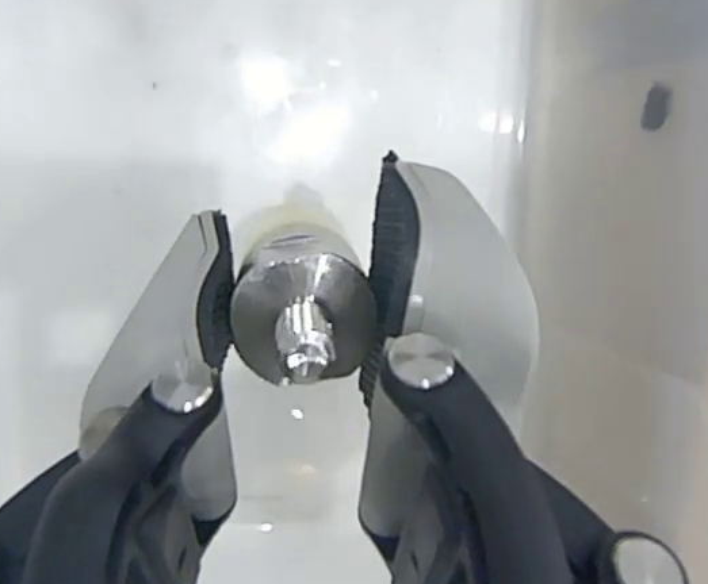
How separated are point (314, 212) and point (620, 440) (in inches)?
3.74

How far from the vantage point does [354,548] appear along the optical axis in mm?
202

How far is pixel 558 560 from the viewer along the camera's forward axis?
2.79 inches

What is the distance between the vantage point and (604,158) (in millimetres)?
152

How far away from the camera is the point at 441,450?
0.083m

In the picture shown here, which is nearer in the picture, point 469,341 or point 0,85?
point 469,341

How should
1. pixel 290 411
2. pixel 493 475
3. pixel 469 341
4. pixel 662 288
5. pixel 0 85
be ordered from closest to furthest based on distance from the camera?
pixel 493 475 → pixel 469 341 → pixel 662 288 → pixel 0 85 → pixel 290 411

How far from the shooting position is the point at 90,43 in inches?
6.38

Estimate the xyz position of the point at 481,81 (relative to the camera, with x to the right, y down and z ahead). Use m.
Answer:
(0.035, -0.059, 0.180)

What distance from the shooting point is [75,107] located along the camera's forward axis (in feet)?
0.541

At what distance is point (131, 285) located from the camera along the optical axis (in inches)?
6.96

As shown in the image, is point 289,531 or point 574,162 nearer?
point 574,162

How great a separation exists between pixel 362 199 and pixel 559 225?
0.054 metres

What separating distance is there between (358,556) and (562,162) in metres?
0.129

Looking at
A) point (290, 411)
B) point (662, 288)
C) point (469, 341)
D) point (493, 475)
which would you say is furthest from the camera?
point (290, 411)

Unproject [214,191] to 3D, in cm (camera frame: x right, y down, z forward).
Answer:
(-3.9, -2.7, 17.5)

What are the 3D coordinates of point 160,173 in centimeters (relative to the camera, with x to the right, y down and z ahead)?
(-5.3, -3.2, 17.2)

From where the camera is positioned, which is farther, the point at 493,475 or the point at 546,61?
the point at 546,61

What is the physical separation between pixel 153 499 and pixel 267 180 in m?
0.111

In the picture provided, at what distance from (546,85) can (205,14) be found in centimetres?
9.5

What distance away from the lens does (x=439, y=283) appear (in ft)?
0.331

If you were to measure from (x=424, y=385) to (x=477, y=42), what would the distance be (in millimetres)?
125

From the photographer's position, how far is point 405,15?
173mm
